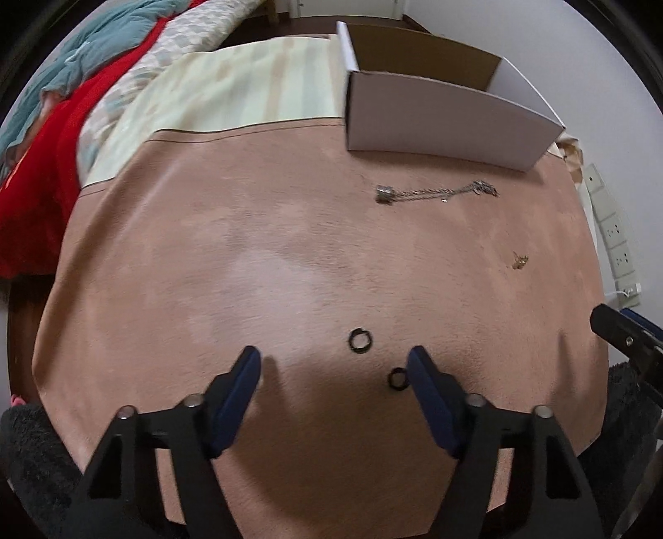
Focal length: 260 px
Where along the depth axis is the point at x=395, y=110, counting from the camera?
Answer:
about 133 mm
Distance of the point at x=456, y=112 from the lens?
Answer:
about 128 mm
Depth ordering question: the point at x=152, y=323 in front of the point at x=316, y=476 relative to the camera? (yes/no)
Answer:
no
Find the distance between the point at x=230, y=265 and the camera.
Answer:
about 147 mm
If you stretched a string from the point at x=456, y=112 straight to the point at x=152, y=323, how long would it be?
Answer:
about 247 mm
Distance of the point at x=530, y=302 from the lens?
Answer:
about 143 mm
